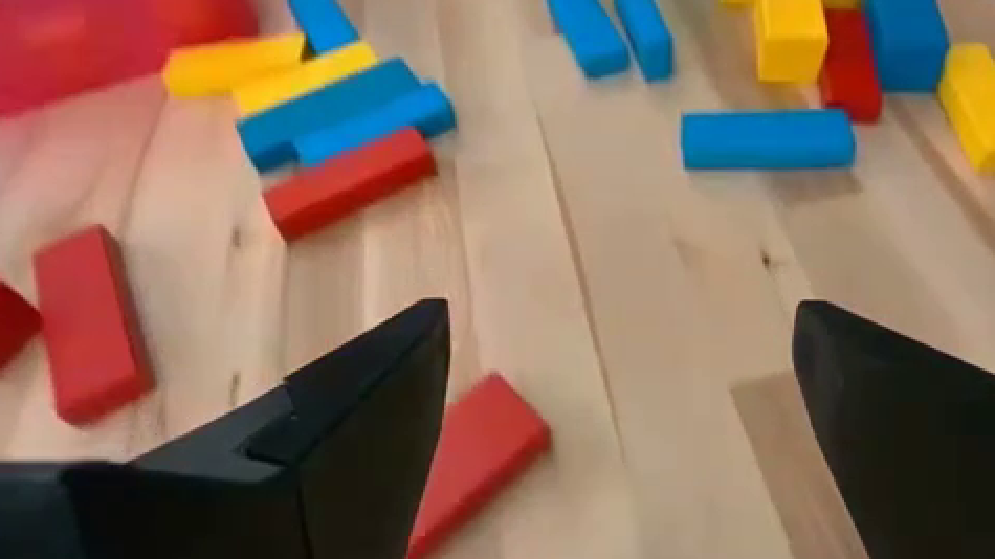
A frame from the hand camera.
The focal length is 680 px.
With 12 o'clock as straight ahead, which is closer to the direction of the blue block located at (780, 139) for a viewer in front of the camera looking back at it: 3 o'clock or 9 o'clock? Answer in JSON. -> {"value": "9 o'clock"}
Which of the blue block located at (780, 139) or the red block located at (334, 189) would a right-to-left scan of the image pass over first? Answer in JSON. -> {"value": "the blue block"}
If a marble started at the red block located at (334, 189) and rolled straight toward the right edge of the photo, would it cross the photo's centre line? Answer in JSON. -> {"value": "yes"}
